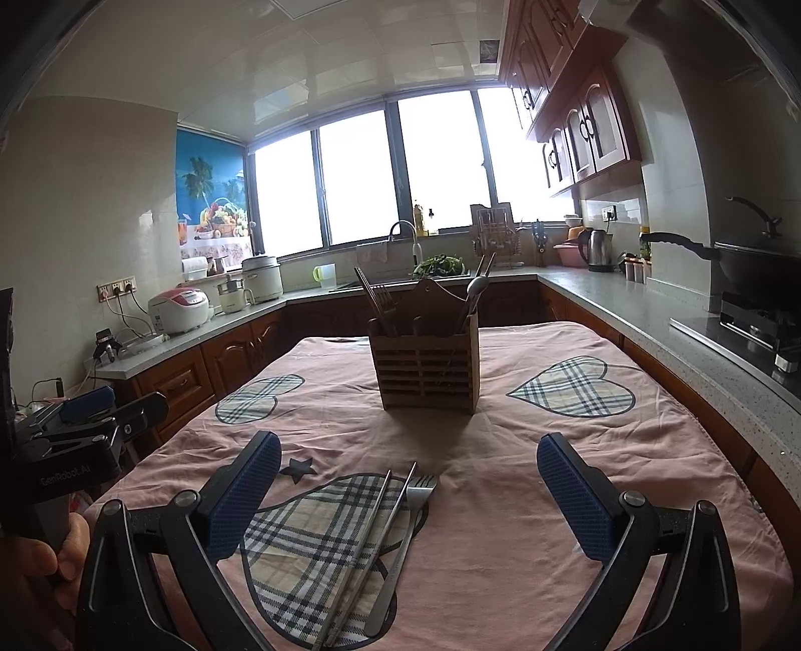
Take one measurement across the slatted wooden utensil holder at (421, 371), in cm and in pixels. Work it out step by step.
True span ≈ 15.1 cm
Edge pixels: (378, 381), (478, 362)
Apparent span = √((478 − 378)² + (381 − 362)²) = 102 px
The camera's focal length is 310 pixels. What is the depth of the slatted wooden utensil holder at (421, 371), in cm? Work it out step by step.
Depth = focal length × true span / apparent span = 310 × 15.1 / 102 = 45.9 cm
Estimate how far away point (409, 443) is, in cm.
36.7
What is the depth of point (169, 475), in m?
0.31
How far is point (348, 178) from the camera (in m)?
2.19
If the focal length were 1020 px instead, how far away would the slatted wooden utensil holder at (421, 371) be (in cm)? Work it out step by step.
Depth = focal length × true span / apparent span = 1020 × 15.1 / 102 = 151.0 cm
